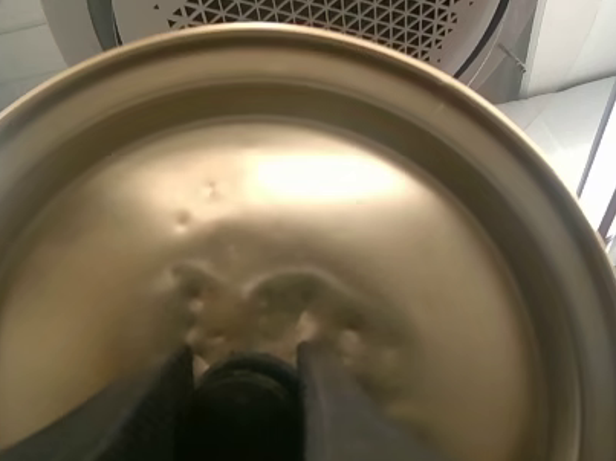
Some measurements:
<question>distance from camera to pixel <554, 139>? Tell me briefly.</question>
<answer>The depth of pixel <554, 139> is 8.6ft.</answer>
<question>Of the two, pixel <465, 51> and pixel <132, 14>, which one is farther back? Use a full sentence.</question>
<answer>Out of pixel <465, 51> and pixel <132, 14>, the one further from the camera is pixel <465, 51>.</answer>
<question>camera to pixel <543, 8> distance pls
Tell me briefly.</question>
<answer>The scene depth at pixel <543, 8> is 4.9ft.</answer>
